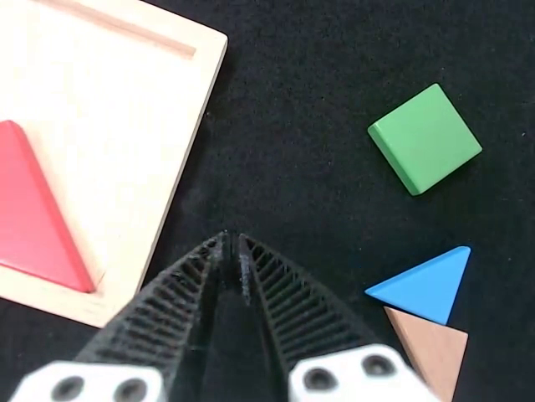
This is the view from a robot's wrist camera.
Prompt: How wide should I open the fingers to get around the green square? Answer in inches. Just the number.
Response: 1.5

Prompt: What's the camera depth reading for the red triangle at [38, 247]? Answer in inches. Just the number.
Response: 5.5

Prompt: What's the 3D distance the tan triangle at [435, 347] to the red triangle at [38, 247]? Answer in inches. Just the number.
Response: 6.2

